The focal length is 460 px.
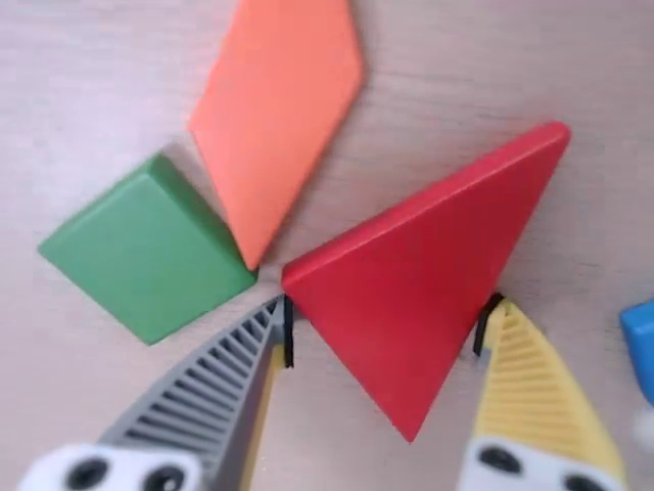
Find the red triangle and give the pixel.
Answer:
(419, 276)

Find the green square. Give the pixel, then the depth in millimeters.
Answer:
(144, 252), 103 millimeters

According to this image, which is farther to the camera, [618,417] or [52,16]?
[618,417]

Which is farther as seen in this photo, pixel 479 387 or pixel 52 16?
pixel 479 387

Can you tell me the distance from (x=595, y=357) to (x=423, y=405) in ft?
0.158

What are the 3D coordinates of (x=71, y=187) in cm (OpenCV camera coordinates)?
(-5.5, -1.2, 10.4)

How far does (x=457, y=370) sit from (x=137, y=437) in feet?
0.281

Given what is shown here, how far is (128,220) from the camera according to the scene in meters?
0.099

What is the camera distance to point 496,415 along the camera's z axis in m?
0.086

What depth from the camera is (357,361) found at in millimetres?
124

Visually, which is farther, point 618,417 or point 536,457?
point 618,417

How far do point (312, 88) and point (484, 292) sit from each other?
6.3 centimetres

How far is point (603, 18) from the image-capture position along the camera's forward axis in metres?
0.085

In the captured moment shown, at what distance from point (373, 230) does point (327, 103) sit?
0.030m

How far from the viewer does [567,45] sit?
0.286 feet

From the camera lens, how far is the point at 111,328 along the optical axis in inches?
4.81

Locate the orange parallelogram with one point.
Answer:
(275,114)

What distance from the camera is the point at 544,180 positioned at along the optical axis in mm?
97

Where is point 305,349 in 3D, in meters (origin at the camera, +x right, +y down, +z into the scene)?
(-0.003, 0.030, 0.125)

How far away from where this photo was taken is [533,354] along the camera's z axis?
99mm
